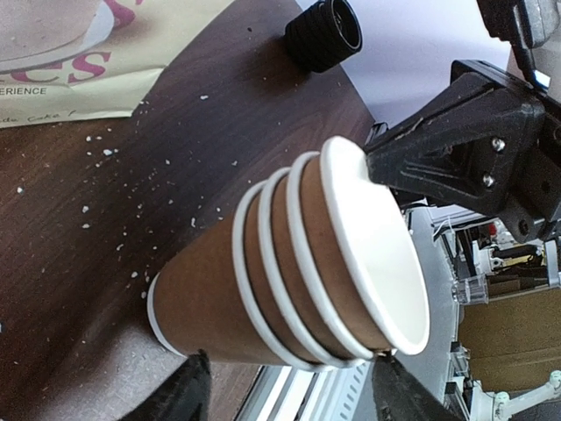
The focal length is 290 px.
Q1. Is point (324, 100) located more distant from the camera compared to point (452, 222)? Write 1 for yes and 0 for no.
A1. 0

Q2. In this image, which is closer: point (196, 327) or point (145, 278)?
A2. Point (196, 327)

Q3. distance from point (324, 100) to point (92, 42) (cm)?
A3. 36.2 cm

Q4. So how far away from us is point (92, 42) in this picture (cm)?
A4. 8.1 cm

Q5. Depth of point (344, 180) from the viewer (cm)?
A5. 8.8 cm

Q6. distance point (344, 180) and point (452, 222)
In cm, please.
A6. 67.6 cm

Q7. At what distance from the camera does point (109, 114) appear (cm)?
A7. 15.6 cm

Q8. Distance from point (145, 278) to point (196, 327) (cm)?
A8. 6.5 cm

